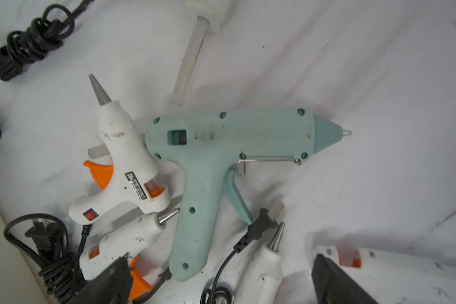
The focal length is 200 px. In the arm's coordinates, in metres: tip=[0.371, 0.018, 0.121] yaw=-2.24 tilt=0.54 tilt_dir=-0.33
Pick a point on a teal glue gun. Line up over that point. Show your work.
Teal glue gun: at (210, 141)
Where the gripper would land: (245, 218)
Gap right in the picture ≈ -0.027 m
Gap up in the picture ≈ 0.062 m
Picture right, in the arm's axes = (cos(yaw), sin(yaw)) = (cos(-2.24), sin(-2.24)) = (-0.620, -0.784)
Picture up, in the arm's axes = (-sin(yaw), cos(yaw)) = (0.784, -0.620)
Move = gap right × picture right + gap up × picture up = -0.027 × (-0.620, -0.784) + 0.062 × (0.784, -0.620) = (0.065, -0.017) m
New position = tip + move = (0.371, 0.018) + (0.065, -0.017) = (0.436, 0.001) m
Distance to move = √(0.065² + (-0.017)²) = 0.067 m
Already lined up (within 0.02 m)? 0.067 ≥ 0.02, so no
